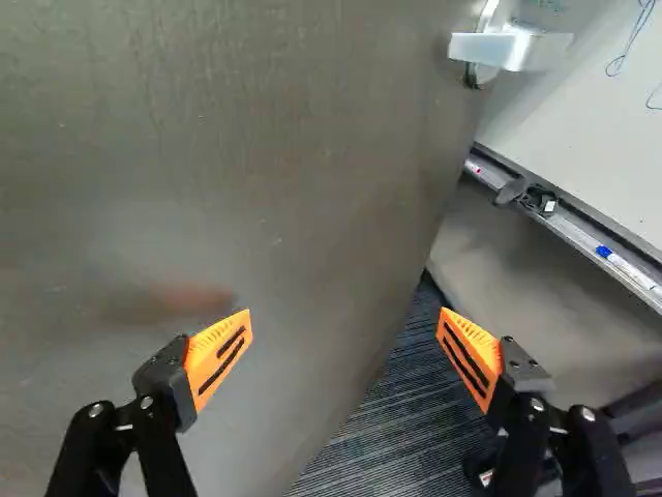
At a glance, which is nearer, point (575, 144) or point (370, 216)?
point (370, 216)

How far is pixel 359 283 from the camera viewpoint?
1.005 feet

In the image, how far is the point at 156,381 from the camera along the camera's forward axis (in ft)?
0.341

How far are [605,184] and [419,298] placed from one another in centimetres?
84.1

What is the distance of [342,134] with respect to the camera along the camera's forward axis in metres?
0.160

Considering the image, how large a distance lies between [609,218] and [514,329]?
0.569 metres

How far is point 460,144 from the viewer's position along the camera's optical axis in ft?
1.051

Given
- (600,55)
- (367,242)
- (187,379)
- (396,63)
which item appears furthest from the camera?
(600,55)

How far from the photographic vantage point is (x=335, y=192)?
0.185 m

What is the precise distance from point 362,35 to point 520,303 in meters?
1.074

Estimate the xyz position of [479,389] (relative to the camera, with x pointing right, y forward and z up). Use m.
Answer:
(0.074, 0.130, -0.069)

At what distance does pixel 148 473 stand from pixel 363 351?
0.445 m

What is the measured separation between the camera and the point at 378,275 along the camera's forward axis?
1.120ft

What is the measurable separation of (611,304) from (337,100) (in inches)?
37.14

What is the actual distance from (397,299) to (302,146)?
39.4 cm

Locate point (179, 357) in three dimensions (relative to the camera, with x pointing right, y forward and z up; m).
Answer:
(-0.080, 0.122, -0.049)

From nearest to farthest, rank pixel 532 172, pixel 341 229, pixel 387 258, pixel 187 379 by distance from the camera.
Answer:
1. pixel 187 379
2. pixel 341 229
3. pixel 387 258
4. pixel 532 172

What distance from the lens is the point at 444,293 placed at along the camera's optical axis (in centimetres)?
121.7

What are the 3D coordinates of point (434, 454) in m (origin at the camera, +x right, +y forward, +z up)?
(0.307, 0.786, -0.631)

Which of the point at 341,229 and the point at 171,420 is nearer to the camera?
the point at 171,420

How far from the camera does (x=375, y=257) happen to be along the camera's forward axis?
0.303 m

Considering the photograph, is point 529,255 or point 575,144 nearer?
point 575,144

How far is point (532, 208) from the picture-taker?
2.112 ft
